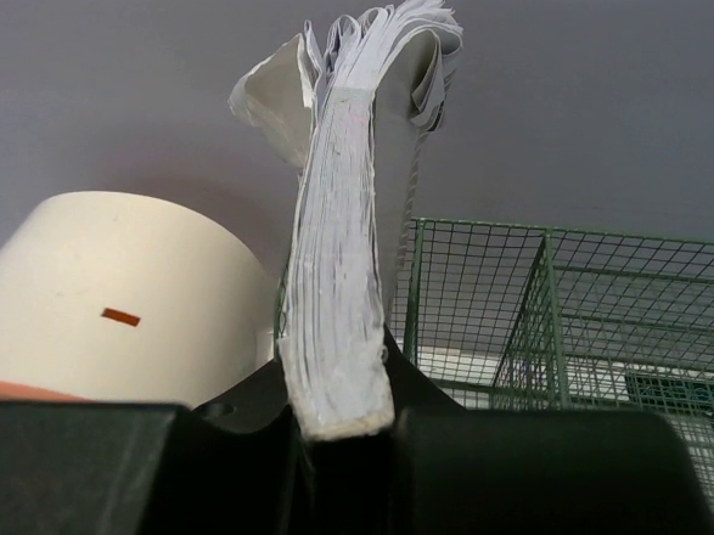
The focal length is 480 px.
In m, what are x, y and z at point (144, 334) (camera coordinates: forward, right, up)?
(0.307, -0.136, -0.043)

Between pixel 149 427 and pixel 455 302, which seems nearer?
pixel 149 427

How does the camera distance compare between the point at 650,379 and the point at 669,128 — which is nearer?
the point at 669,128

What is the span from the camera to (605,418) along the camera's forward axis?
1.30 inches

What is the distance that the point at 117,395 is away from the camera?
280mm

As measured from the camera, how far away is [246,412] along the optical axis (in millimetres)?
74

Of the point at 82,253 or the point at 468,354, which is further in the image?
the point at 468,354

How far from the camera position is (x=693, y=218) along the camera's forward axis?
37.7 cm

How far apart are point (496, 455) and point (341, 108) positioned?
97mm

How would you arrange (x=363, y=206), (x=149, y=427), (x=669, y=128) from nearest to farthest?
1. (x=149, y=427)
2. (x=363, y=206)
3. (x=669, y=128)

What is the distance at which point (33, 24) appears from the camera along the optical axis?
344 mm

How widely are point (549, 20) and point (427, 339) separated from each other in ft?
1.11

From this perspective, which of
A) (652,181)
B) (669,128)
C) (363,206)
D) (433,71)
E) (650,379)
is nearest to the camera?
(363,206)

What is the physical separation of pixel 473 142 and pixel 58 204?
1.062 ft

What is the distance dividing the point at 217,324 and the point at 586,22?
314 millimetres

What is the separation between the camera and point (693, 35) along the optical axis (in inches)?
11.04

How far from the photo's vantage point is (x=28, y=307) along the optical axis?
0.987 feet

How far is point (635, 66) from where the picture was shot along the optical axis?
0.30 m

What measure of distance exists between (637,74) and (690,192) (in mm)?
118

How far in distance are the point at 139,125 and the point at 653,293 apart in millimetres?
459

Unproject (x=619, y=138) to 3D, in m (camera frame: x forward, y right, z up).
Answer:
(0.337, 0.190, 0.093)

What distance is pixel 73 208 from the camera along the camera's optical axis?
363 millimetres

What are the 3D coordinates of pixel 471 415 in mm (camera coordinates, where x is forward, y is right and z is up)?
(33, 8, -10)
